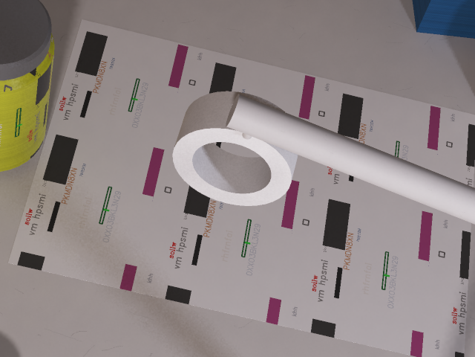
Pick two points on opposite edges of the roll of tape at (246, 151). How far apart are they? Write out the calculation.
Physical span ≈ 4.7 cm
Edge pixels: (180, 130), (295, 167)
Apparent span = sqrt((295 - 180)^2 + (167 - 130)^2) = 121 px
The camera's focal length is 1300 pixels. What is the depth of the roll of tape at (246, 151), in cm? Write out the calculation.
Distance = focal length * physical span / apparent span = 1300 * 4.7 / 121 = 50.5 cm
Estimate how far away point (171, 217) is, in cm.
85.5
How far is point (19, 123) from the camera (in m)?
0.809
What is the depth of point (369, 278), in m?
0.857
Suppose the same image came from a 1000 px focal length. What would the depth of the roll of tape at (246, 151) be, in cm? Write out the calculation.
Distance = focal length * physical span / apparent span = 1000 * 4.7 / 121 = 38.8 cm
